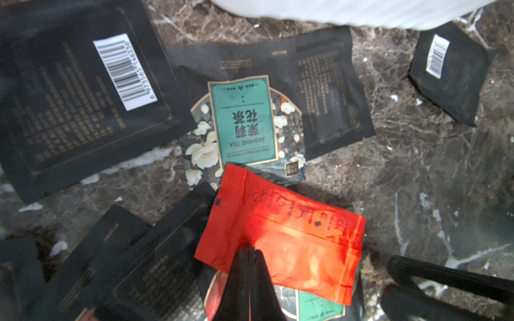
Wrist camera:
* **the black barcode sachet at (115, 48) horizontal side vs hand:** left
* **the red sachet at (306, 234) lateral side relative to the gripper:** right
* **Image vertical correction to aim the fingers at the black barcode sachet at (115, 48):** up
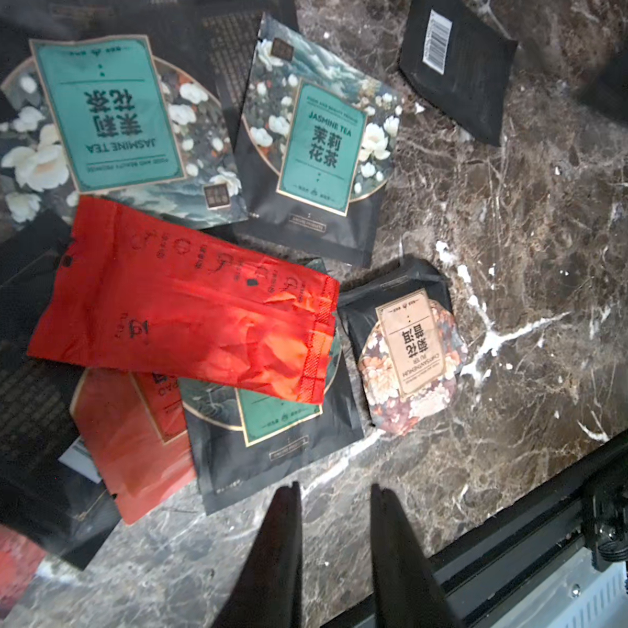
* **the red sachet at (171, 302) horizontal side vs hand:** left
* **Image vertical correction to aim the fingers at the red sachet at (171, 302):** up
